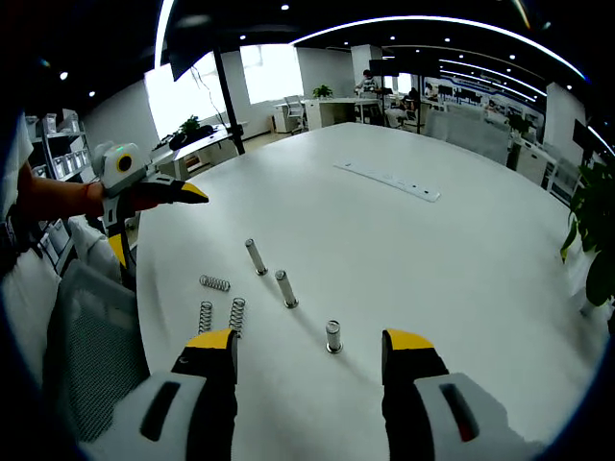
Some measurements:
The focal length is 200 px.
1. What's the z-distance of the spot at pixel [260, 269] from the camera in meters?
~0.274 m
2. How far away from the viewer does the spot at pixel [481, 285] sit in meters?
~0.206 m
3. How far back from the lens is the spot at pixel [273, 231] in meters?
~0.351 m
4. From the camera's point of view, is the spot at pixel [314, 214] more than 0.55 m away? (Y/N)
N
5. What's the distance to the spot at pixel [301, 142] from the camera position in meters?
~0.788 m
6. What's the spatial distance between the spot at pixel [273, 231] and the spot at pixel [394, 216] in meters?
~0.219 m
